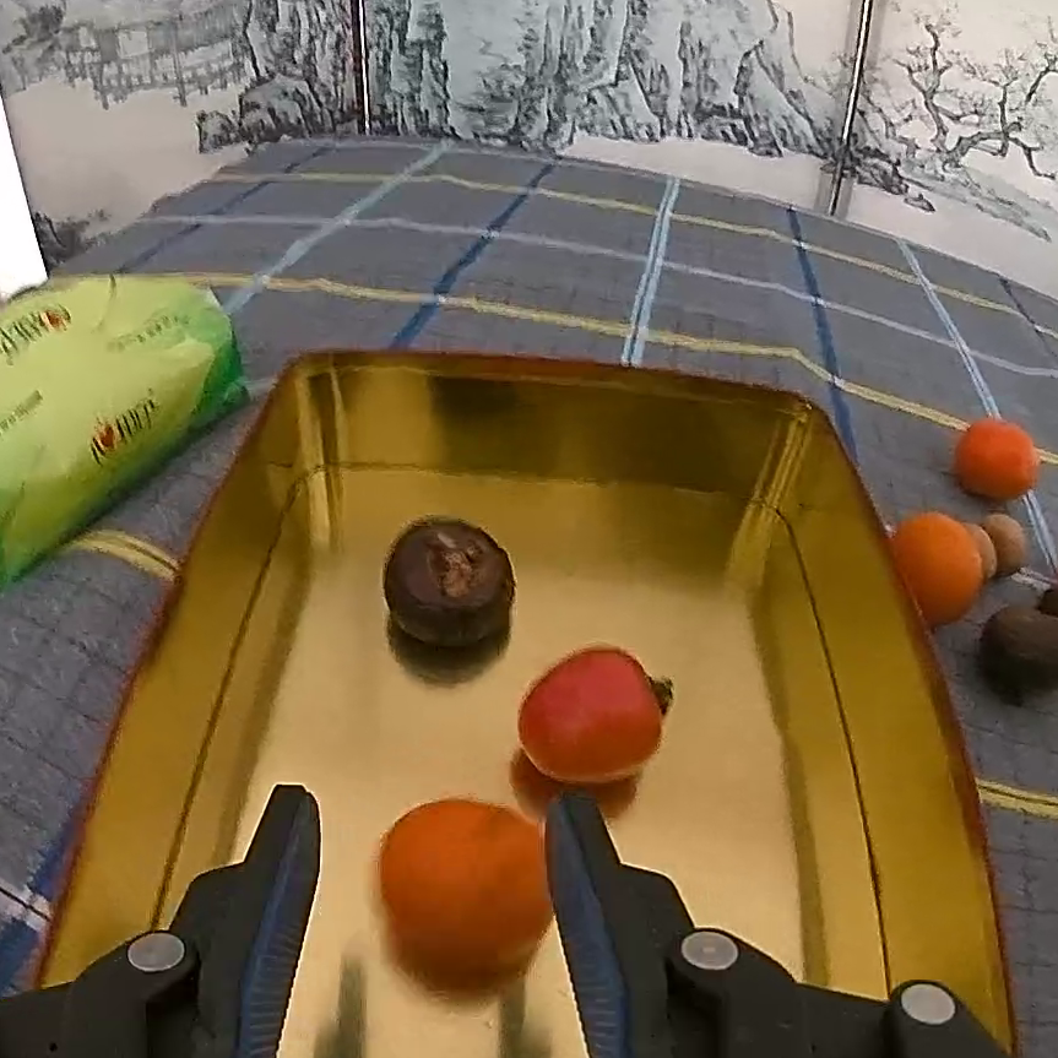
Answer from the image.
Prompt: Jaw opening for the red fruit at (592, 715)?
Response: 0.032 metres

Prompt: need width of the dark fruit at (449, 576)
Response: 0.036 metres

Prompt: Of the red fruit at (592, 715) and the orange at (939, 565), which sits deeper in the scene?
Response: The orange

